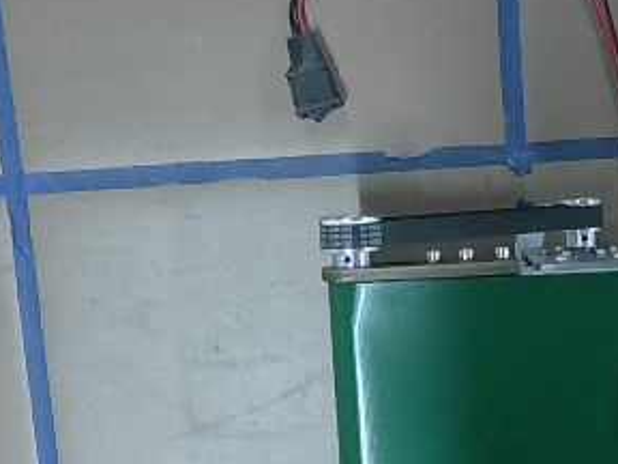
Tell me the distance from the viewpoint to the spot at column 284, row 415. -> 0.493 metres
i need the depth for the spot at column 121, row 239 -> 0.493 metres
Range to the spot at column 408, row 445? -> 0.412 metres
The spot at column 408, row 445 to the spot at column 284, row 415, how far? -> 0.097 metres
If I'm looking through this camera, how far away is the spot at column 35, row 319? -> 0.501 metres
